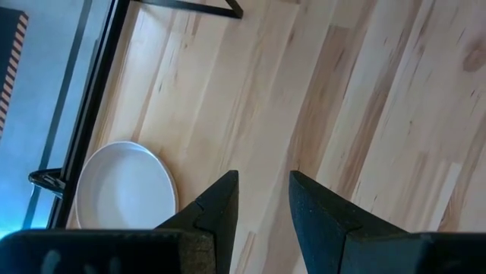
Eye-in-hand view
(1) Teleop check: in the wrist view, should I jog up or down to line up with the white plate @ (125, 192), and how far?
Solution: The white plate is 15.4 centimeters down.
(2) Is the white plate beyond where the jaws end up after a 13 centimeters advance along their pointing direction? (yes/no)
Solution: Yes.
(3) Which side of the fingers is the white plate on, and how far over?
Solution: Should be 19.7 centimeters to the left.
